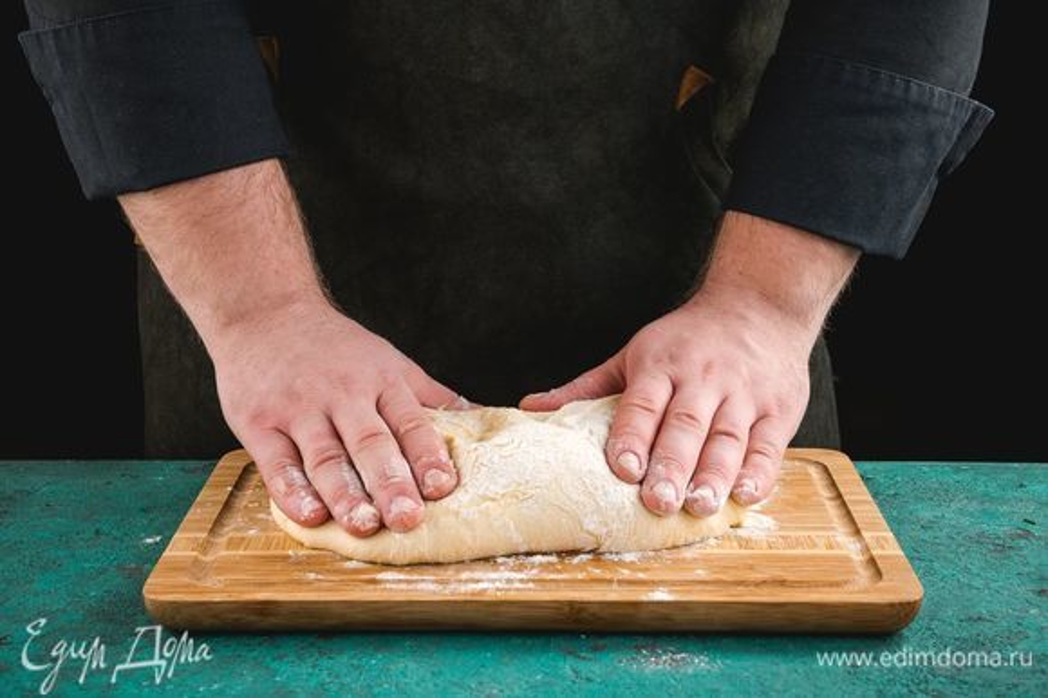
What is the distance between the camera and the wooden cutting board seen at 552,592? Tell me briefly.
Approximately 0.772 meters.
Compute the real length of the wooden cutting board seen at 552,592. Tell me briefly.
My estimate is 0.365 meters.
